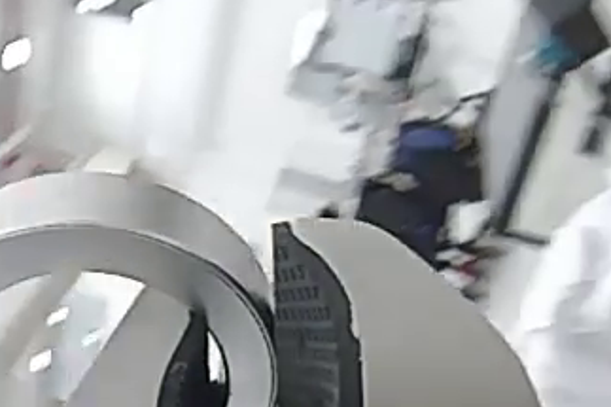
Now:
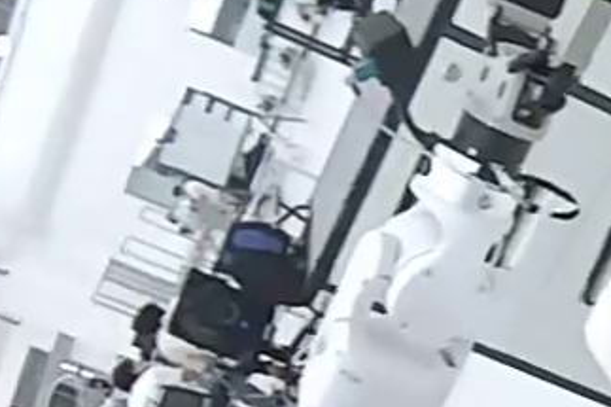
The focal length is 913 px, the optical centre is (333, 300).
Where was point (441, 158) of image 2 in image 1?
out of view
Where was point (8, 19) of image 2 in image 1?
out of view
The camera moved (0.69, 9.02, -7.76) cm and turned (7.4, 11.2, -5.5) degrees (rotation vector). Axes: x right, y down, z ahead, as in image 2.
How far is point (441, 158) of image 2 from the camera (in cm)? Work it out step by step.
In image 1: out of view, so can't triangulate
Estimated depth ≈ 65.1 cm
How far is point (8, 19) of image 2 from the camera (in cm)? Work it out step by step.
In image 1: out of view, so can't triangulate
Estimated depth ≈ 580.9 cm
